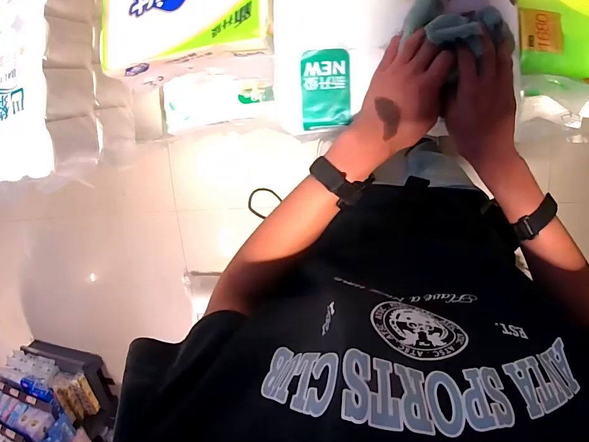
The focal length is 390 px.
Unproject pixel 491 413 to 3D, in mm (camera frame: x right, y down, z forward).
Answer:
(117, 119, 193)

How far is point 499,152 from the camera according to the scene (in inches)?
15.02

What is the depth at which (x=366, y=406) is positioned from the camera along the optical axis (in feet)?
0.663

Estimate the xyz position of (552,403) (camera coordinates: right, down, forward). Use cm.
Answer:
(17.2, 12.7, 19.9)

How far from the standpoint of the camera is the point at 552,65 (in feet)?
1.310

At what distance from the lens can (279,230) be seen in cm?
41.0

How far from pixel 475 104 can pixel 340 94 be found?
0.163 metres

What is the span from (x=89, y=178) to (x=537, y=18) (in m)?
0.762

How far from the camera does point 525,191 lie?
373mm

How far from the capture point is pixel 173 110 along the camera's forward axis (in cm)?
89.8

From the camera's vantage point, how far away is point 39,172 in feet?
1.768

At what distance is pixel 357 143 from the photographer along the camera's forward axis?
40.1 centimetres

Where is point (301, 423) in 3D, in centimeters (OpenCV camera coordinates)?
(0.0, 11.9, 20.7)

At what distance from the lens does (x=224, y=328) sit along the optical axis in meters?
0.351
